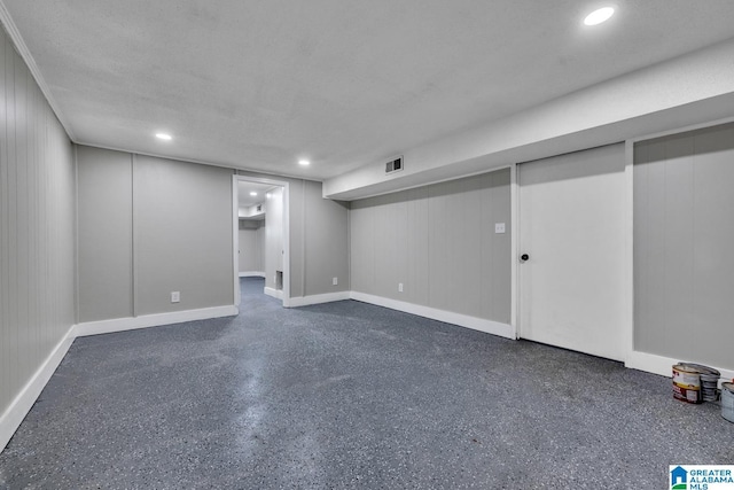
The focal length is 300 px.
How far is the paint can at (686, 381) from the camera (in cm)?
209.0
